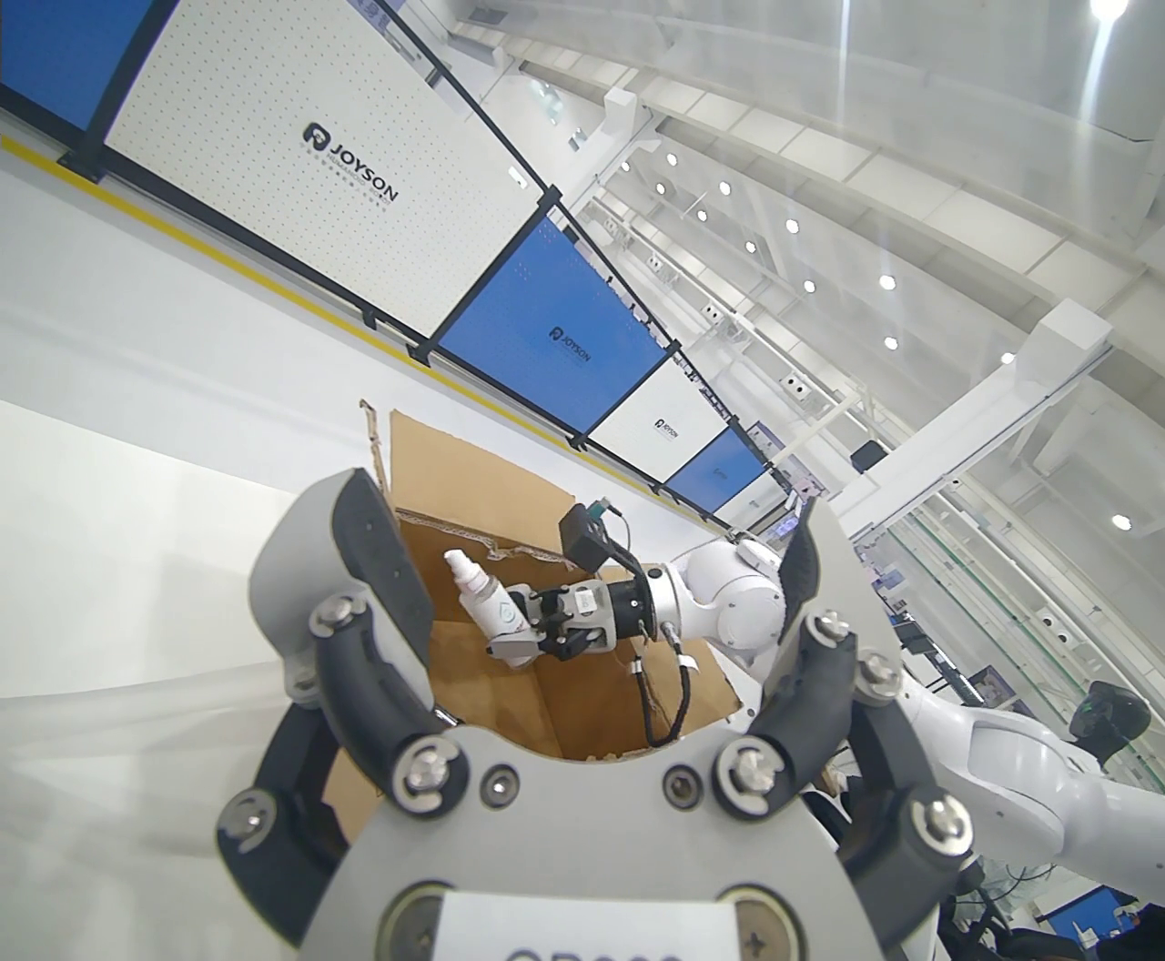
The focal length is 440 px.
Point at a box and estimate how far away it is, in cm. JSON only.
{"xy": [455, 495], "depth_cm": 44.7}
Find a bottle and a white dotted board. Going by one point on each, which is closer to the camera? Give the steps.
Bottle: at (483, 599), depth ≈ 39.3 cm
White dotted board: at (394, 198), depth ≈ 191.9 cm
Depths: 39.3 < 191.9
Answer: bottle
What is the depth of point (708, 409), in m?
4.045
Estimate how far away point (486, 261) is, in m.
2.290
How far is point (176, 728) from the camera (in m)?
0.293
